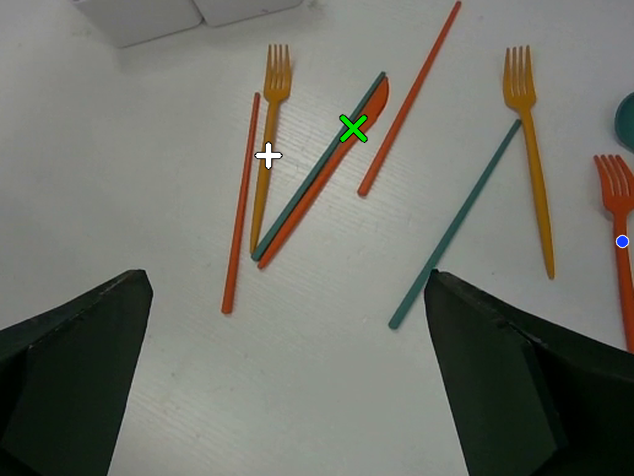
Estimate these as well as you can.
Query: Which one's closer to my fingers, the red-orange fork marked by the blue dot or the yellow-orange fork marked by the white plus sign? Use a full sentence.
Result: The jaws are nearer to one of the red-orange fork marked by the blue dot and the yellow-orange fork marked by the white plus sign, namely the yellow-orange fork.
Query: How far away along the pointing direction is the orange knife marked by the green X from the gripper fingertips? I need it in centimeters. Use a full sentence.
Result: In the gripper's forward direction, the gap from the tips to the orange knife marked by the green X measures 22.8cm.
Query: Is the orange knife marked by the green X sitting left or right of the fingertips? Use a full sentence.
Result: From the hand's current position, the orange knife marked by the green X is to the right.
